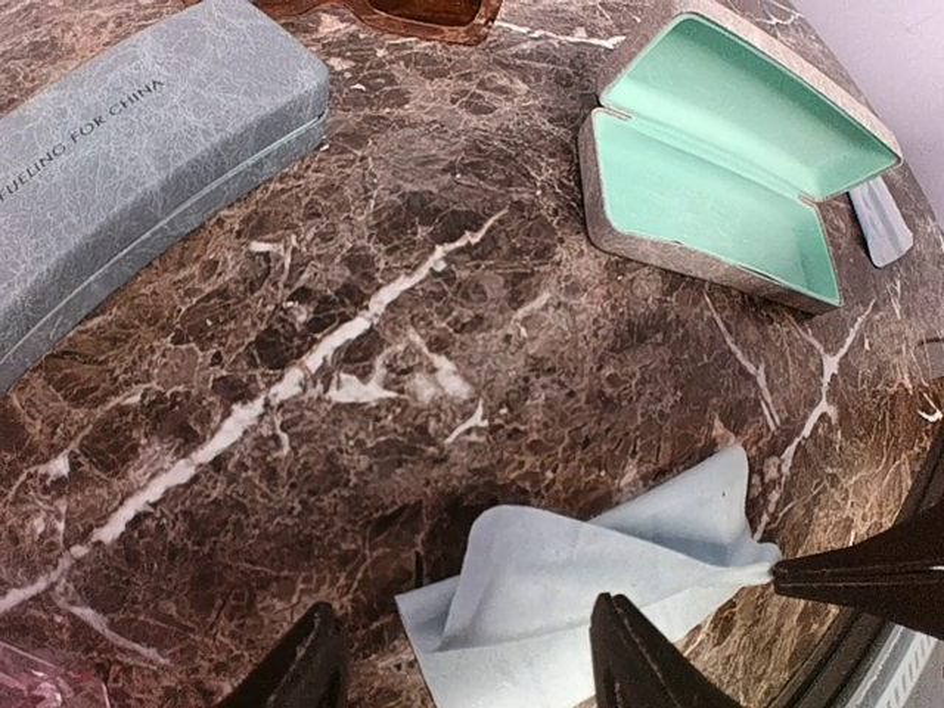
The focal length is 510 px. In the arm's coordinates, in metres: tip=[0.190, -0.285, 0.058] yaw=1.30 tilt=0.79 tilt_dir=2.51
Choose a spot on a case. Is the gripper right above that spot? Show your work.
Case: at (716, 143)
Spot straight below the gripper: (417, 591)
Offset right in the picture ≈ 0.136 m
Offset up in the picture ≈ 0.180 m
Picture right, in the arm's axes = (cos(yaw), sin(yaw)) = (cos(1.30), sin(1.30)) = (0.267, 0.964)
Picture up, in the arm's axes = (-sin(yaw), cos(yaw)) = (-0.964, 0.267)
Move = offset right × picture right + offset up × picture up = 0.136 × (0.267, 0.964) + 0.180 × (-0.964, 0.267) = (-0.137, 0.179) m
New position = tip + move = (0.190, -0.285) + (-0.137, 0.179) = (0.053, -0.106) m
Distance to move = √((-0.137)² + 0.179²) = 0.225 m
Lined up (within 0.02 m)? 0.225 ≥ 0.02, so no
